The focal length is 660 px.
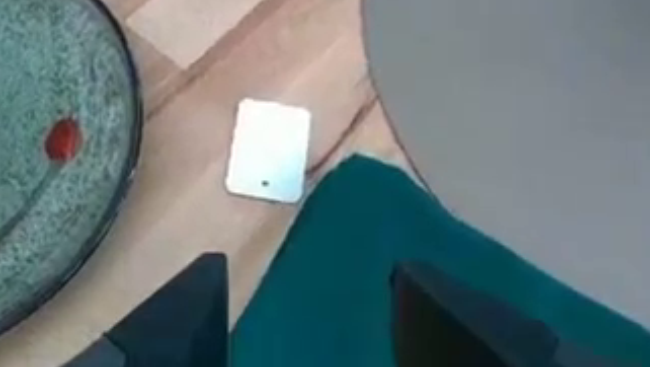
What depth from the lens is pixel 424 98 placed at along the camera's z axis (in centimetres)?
33.1

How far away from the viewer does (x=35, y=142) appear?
0.919ft

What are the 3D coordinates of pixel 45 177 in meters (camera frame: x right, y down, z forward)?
(-0.121, -0.003, 0.273)

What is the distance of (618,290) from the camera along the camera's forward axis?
0.990ft

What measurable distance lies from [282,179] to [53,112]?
4.29 inches

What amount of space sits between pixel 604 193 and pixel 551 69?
0.070m

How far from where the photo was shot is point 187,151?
11.89 inches

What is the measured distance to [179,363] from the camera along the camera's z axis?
66 millimetres

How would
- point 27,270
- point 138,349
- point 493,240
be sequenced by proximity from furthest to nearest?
1. point 493,240
2. point 27,270
3. point 138,349

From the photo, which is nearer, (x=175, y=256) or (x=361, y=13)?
(x=175, y=256)

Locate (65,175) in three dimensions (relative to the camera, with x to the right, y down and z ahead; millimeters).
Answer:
(-112, -3, 273)

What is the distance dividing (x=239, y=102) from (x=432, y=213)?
105 millimetres

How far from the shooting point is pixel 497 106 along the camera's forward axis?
0.334m

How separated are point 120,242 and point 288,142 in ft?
0.296

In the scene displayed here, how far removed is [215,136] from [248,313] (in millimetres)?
89

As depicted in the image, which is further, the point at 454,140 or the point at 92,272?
the point at 454,140

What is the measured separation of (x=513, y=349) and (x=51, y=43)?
11.11 inches

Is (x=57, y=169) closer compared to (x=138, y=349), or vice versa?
(x=138, y=349)

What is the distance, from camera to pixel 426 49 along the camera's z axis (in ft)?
1.126

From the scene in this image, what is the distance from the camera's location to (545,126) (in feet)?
1.092

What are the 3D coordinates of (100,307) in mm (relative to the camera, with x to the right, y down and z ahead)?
(-95, 52, 267)

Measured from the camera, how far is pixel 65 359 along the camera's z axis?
257mm

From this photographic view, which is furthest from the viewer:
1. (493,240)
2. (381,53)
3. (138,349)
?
(381,53)
